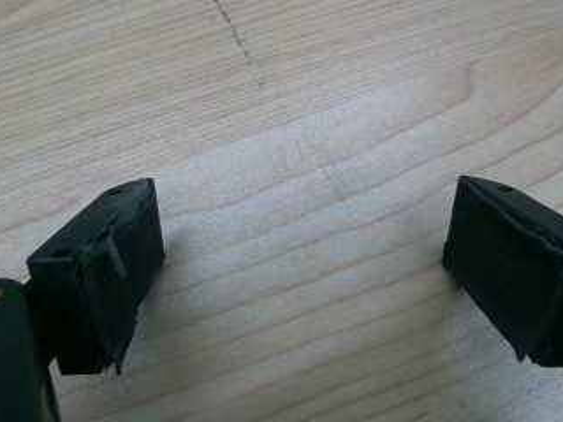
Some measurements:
<question>Compare the depth of the surface at (9, 30) and the surface at (398, 324); which is closer to the camera? Return JSON.</question>
<answer>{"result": "surface at (398, 324)"}</answer>
<question>Please estimate how far the surface at (261, 146) lies from the surface at (398, 324). (Unit: centimetres) Round it. Return JSON.</question>
<answer>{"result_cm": 6}</answer>
<question>From this vantage point, how far off is the surface at (245, 113)? (Unit: centimetres) Round it. Return JSON.</question>
<answer>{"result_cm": 12}</answer>
<question>For the surface at (456, 71) and the surface at (106, 229), whose distance to the camera is larger? Return JSON.</question>
<answer>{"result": "surface at (456, 71)"}</answer>
